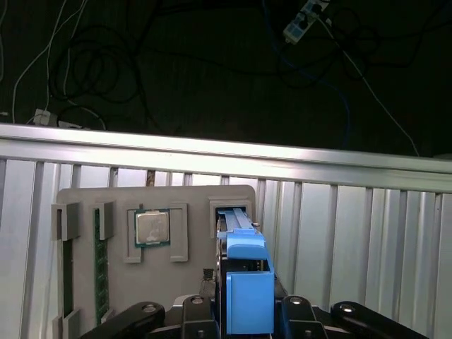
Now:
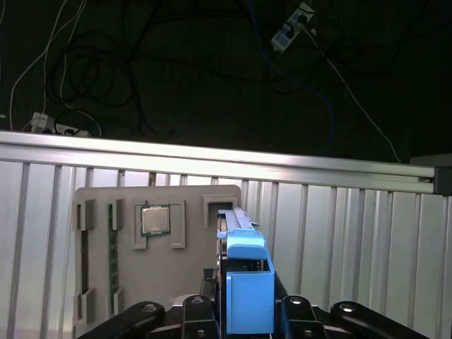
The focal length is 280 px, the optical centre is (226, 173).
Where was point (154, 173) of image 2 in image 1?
[153, 171]
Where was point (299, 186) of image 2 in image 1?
[326, 186]
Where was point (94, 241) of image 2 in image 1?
[80, 253]
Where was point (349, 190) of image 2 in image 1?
[388, 191]
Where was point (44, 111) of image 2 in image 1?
[47, 108]
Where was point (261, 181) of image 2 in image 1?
[281, 180]
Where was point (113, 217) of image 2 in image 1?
[100, 225]
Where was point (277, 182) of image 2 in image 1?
[300, 182]
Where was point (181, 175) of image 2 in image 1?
[185, 173]
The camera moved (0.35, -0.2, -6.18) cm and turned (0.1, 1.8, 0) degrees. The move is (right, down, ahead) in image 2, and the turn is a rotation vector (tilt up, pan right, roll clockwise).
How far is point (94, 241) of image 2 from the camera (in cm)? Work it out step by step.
Match in image 1: (80, 253)
Lens distortion: small
With the camera's turn undone = (80, 253) rotated by (-0.1, -1.8, 0) degrees = (69, 255)
Parallax in x = 69 − 94 = -25 px
Pixels from centre = 69 − 226 = -157 px
Depth = (focal length × move right − pixels from centre × move ahead) / parallax = (280 × 0.35 − (-157) × (-6.18)) / (-25) = (98 − 970.26) / (-25) = -872.26 / (-25) = 34.9 cm
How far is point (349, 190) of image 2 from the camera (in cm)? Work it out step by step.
Match in image 1: (388, 191)
Lens distortion: small
With the camera's turn undone = (388, 191) rotated by (-0.1, -1.8, 0) degrees = (376, 191)
Parallax in x = 376 − 349 = 27 px
Pixels from centre = 376 − 226 = 150 px
Depth = (focal length × move right − pixels from centre × move ahead) / parallax = (280 × 0.35 − 150 × (-6.18)) / 27 = (98 − (-927)) / 27 = 1025 / 27 = 38.0 cm
